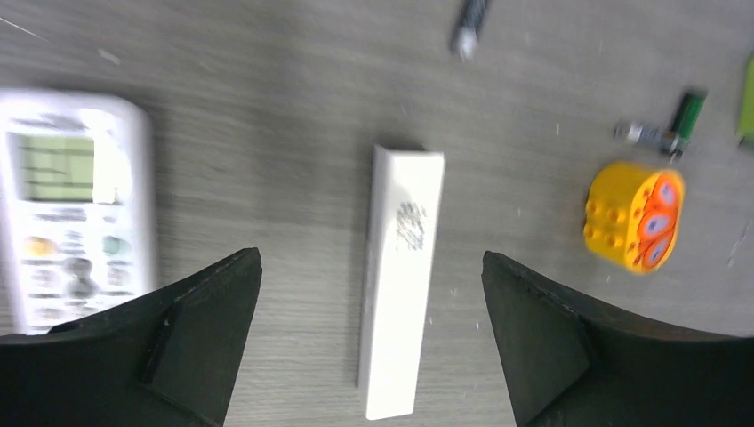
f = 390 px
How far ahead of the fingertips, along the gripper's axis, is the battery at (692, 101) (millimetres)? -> 124 millimetres
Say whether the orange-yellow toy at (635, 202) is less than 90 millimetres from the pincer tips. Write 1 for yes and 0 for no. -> 0
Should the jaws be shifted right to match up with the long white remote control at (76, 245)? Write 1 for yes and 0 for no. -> 0
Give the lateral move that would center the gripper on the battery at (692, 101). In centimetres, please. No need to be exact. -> 20 centimetres right
